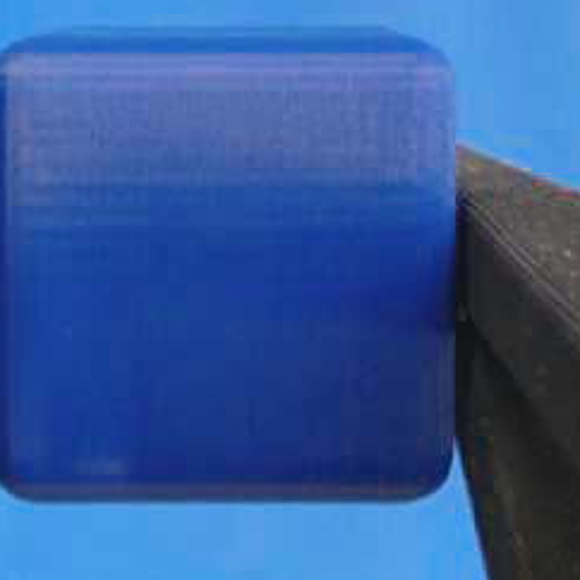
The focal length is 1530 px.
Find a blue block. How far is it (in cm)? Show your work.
Pixel: (214, 260)
Edge pixels: (218, 29), (218, 499)
Size in the image = 499 - 29 = 470 px
Actual size ≈ 4.2 cm
Distance from the camera = focal length · actual size / size in the image = 1530 · 4.2 / 470 = 13.7 cm
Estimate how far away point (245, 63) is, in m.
0.135
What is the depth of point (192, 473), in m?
0.136
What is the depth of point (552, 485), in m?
0.130
